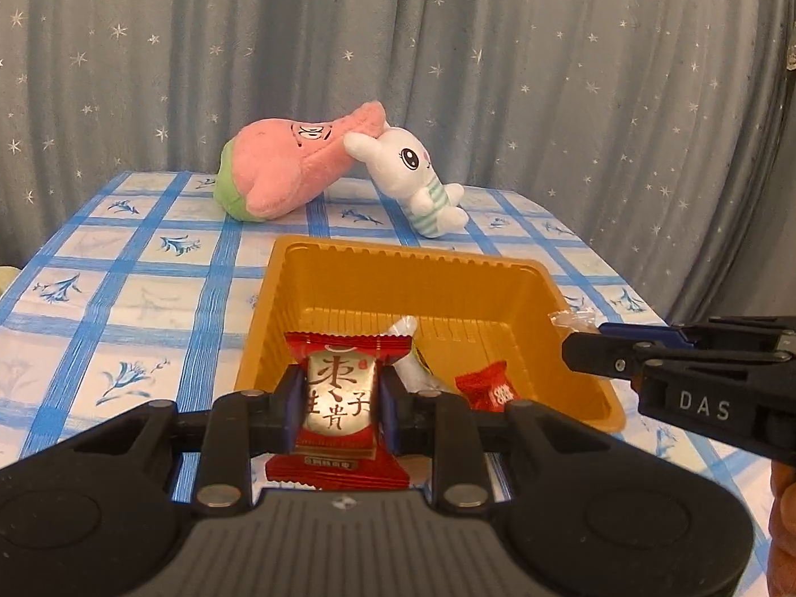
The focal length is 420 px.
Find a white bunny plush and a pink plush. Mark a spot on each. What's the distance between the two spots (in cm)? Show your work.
White bunny plush: pixel (413, 179), depth: about 51.5 cm
Pink plush: pixel (297, 168), depth: about 50.7 cm
Difference across the image: about 14.5 cm
Depth difference = 51.5 - 50.7 = 0.8 cm
Total distance = sqrt(difference across the image^2 + depth difference^2) = sqrt(14.5^2 + 0.8^2) = 14.5 cm
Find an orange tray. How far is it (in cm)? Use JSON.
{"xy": [411, 265], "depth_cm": 39.7}
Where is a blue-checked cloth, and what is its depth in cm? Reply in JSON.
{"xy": [139, 299], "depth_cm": 39.2}
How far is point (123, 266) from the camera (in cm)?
43.5
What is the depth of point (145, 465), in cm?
6.7
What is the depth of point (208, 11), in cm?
59.7
